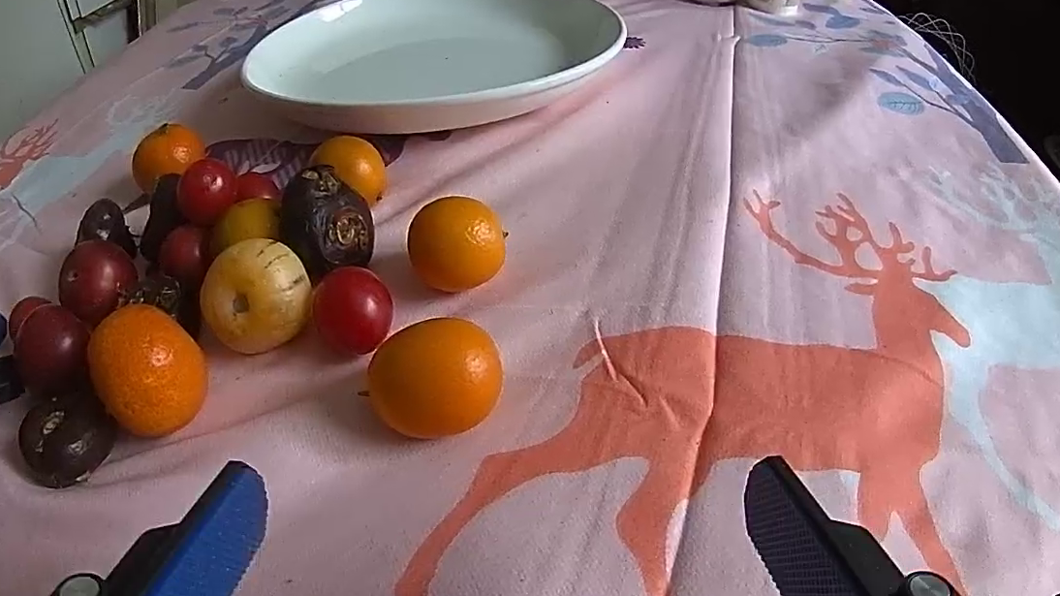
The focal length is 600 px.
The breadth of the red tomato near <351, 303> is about 2.9 centimetres.
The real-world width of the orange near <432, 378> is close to 4.1 centimetres.
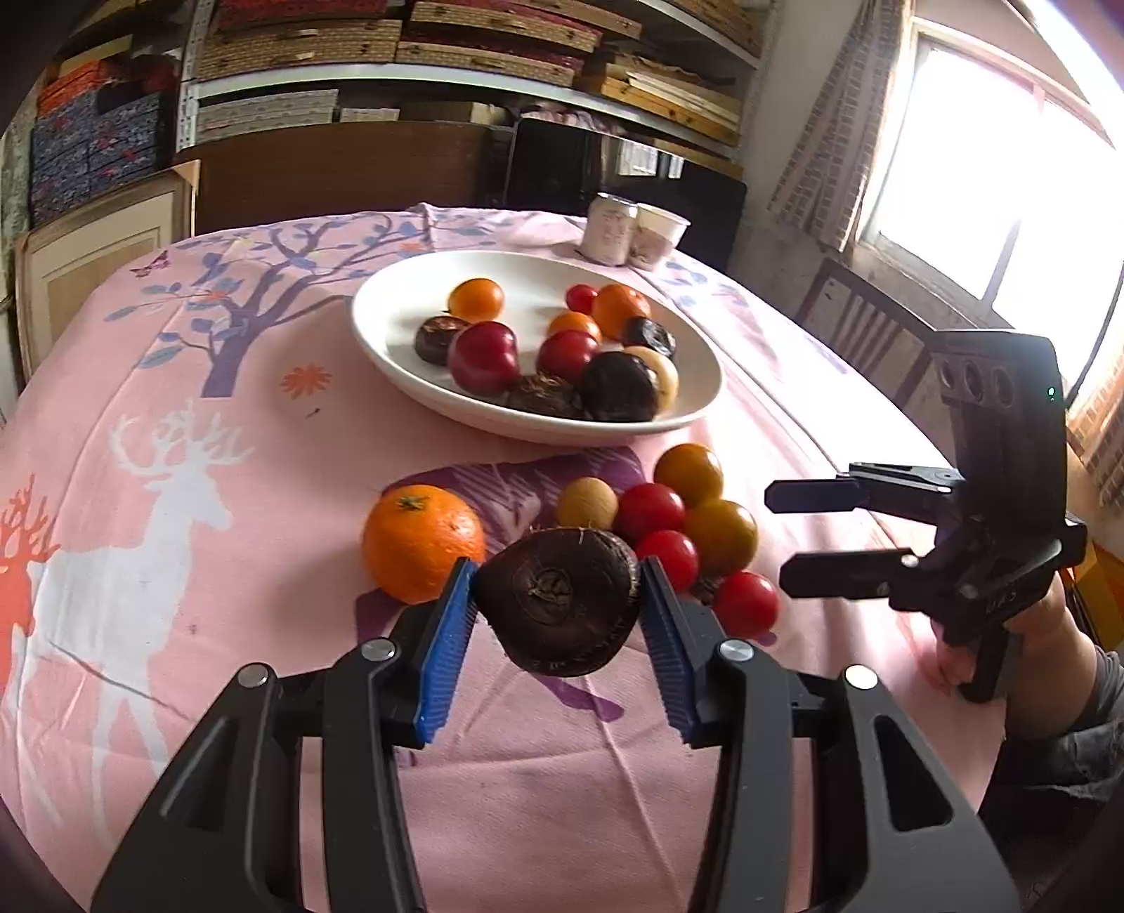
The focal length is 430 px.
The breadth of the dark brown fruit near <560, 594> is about 4.2 centimetres.
